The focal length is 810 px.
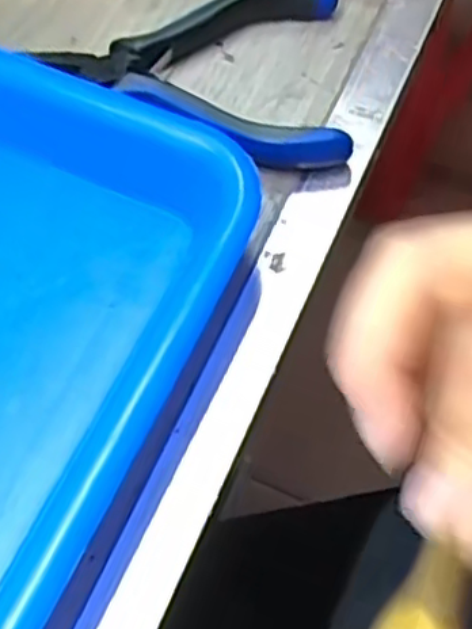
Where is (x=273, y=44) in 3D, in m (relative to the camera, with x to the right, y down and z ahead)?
(0.014, -0.103, 0.301)

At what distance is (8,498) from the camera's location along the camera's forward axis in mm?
231

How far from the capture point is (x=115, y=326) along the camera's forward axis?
0.813 ft

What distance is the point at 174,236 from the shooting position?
249mm

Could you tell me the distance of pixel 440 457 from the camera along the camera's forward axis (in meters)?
0.160

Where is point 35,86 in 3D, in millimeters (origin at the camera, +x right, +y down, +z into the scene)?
(-63, -73, 259)

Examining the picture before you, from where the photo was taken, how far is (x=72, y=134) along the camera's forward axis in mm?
258

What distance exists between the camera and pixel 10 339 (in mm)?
250

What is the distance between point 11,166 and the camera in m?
0.262

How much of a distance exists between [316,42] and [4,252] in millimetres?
140

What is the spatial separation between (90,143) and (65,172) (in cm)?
1.2

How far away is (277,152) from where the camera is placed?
0.871 ft

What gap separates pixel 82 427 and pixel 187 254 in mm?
60

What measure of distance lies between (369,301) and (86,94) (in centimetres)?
13.6

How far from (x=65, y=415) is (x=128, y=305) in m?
0.037

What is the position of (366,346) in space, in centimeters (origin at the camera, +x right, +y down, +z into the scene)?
(2.7, 0.7, 16.6)

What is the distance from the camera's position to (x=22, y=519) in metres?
0.228
